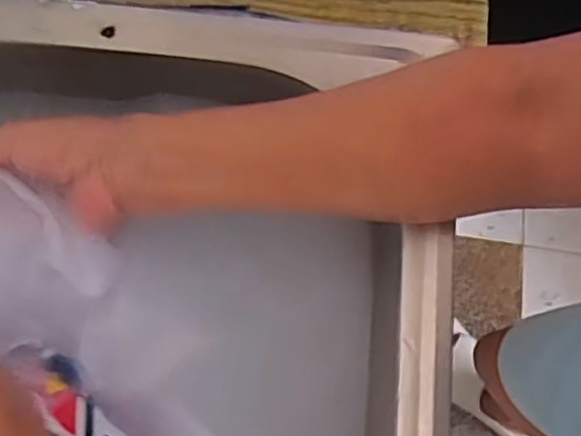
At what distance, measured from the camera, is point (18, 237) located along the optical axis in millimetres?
379

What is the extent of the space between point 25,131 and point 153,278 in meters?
0.115

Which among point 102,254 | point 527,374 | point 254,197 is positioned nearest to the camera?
point 254,197

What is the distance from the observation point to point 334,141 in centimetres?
33.7

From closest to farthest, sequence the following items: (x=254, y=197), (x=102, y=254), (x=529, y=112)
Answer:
(x=529, y=112) → (x=254, y=197) → (x=102, y=254)

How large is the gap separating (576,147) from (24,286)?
296 millimetres

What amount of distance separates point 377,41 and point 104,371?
0.251 metres

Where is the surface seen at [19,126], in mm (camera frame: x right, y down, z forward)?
(-152, -51, 366)

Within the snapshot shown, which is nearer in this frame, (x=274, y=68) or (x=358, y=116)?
(x=358, y=116)

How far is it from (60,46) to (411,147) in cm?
22.0

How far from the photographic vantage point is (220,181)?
0.356 meters

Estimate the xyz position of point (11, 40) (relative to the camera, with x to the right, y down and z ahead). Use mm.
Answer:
(-169, -107, 392)

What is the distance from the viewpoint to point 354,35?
399 mm

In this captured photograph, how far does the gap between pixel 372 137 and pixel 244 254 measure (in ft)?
0.420

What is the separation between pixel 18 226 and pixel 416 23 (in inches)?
10.42

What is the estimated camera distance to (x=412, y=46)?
0.397 metres

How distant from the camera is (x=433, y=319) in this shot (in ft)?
1.171

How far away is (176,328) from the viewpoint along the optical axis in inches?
16.13

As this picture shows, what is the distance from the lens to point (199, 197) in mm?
365

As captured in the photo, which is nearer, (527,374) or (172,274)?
(172,274)

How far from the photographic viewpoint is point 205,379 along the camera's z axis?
407 mm

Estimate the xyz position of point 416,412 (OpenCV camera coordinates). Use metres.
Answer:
(0.063, 0.098, 0.350)
